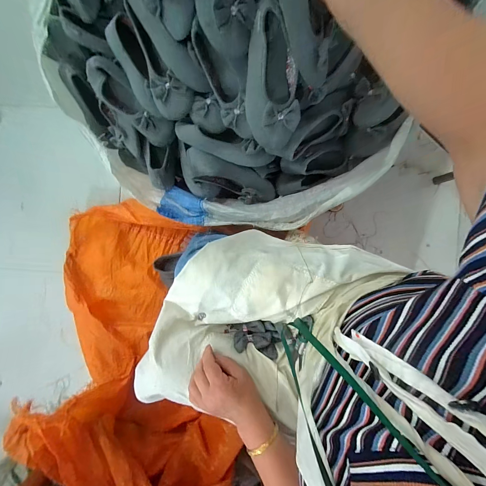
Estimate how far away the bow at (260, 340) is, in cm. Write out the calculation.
Edge pixels: (233, 340), (281, 340)
Real size across the line of sight ≈ 9.0 cm
Apparent size = 281 - 233 = 48 px
Focal length ≈ 250 px
Depth = focal length · real size / apparent size = 250 · 9.0 / 48 = 46.9 cm
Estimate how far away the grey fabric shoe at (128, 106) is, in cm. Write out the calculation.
Edge pixels: (87, 60), (168, 145)
Real size across the line of sight ≈ 28.8 cm
Apparent size = √((168 - 87)² + (145 - 60)²) = 117 px
Depth = focal length · real size / apparent size = 250 · 28.8 / 117 = 61.5 cm
